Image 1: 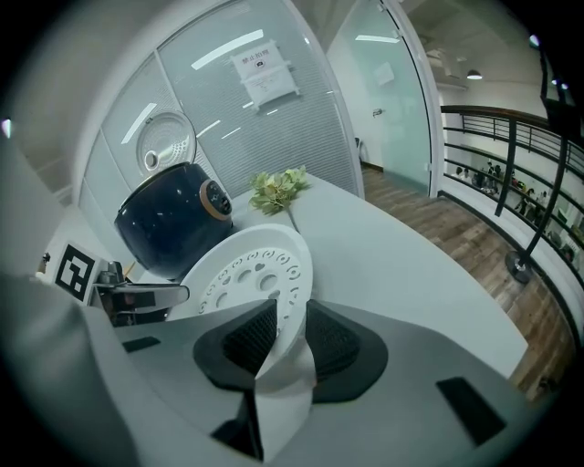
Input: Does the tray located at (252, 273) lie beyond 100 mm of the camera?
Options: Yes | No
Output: Yes
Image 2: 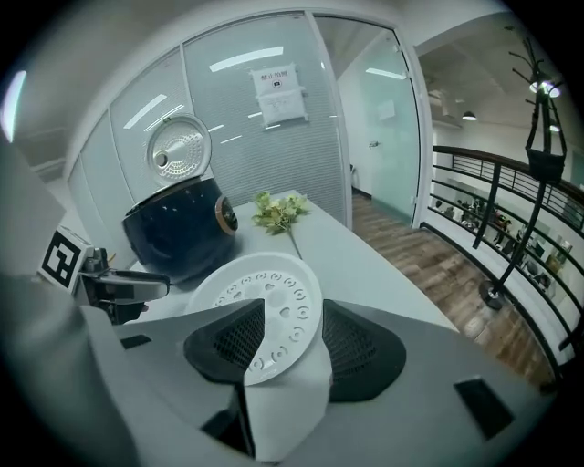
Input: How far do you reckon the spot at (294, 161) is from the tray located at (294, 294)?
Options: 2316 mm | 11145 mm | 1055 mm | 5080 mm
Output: 1055 mm
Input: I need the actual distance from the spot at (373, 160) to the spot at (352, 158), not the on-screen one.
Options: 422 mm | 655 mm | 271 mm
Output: 655 mm
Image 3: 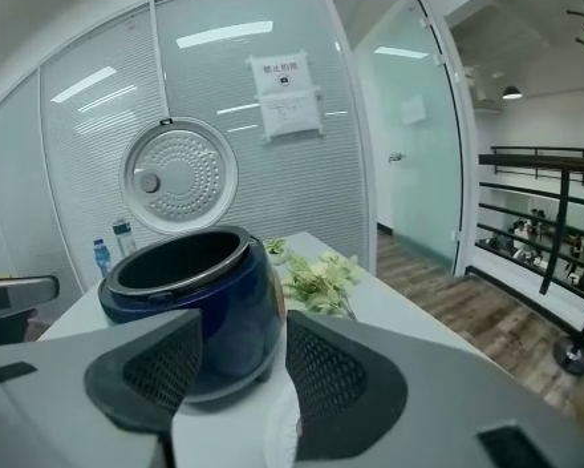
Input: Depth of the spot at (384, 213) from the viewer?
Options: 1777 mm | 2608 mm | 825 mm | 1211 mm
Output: 2608 mm
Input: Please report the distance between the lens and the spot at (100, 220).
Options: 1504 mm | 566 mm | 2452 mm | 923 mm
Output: 923 mm
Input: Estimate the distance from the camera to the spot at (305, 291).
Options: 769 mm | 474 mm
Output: 474 mm
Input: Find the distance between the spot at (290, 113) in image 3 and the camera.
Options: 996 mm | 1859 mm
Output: 996 mm
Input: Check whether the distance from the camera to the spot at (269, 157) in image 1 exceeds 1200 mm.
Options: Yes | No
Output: No
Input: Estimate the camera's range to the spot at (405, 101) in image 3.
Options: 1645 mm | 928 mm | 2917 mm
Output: 1645 mm
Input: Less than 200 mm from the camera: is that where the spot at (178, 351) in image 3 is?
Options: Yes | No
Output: Yes
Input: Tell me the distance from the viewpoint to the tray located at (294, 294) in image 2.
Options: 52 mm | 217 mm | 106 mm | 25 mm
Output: 217 mm
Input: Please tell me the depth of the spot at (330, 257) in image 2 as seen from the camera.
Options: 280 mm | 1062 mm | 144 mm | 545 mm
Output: 280 mm
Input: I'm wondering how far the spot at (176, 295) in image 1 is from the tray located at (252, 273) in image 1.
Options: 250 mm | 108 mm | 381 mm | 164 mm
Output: 108 mm
